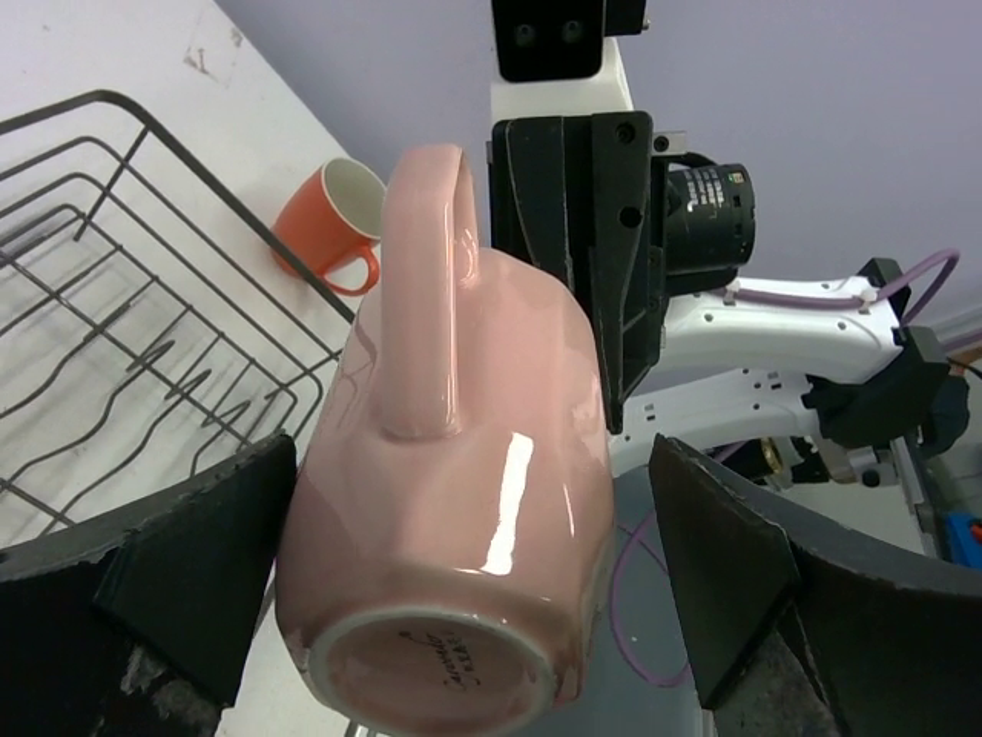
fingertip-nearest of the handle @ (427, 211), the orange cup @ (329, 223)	the handle
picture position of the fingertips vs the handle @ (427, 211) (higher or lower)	lower
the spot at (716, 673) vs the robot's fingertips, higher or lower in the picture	lower
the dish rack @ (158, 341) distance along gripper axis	236 mm
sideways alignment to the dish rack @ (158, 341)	247 mm left
